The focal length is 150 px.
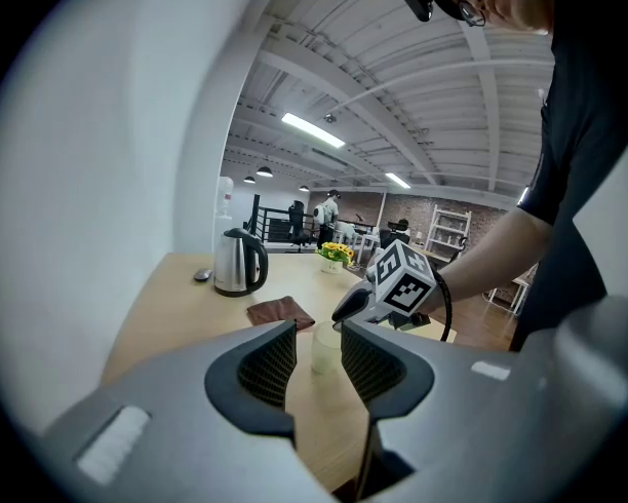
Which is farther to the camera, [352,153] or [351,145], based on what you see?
[352,153]

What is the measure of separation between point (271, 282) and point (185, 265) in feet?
1.37

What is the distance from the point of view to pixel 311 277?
775 millimetres

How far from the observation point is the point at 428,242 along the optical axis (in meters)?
4.04

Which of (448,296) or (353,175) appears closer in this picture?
(448,296)

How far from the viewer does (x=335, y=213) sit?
10.812 ft

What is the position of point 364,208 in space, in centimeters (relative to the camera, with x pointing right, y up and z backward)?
(184.0, 154.6, -534.3)

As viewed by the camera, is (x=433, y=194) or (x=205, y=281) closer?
(x=205, y=281)

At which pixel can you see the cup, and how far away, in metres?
(326,347), 0.258 metres

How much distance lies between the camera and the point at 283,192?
5.69 metres

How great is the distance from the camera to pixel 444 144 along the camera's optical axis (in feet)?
6.94

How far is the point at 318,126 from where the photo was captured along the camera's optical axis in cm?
202.7

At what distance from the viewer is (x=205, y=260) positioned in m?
0.70

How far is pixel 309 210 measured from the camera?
580.7 cm

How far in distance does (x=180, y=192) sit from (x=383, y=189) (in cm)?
562.3

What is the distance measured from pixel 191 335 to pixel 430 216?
5640 mm

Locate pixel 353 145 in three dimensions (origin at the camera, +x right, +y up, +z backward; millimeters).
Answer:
(1012, 2735, -3446)

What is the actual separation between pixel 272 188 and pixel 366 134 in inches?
152.05
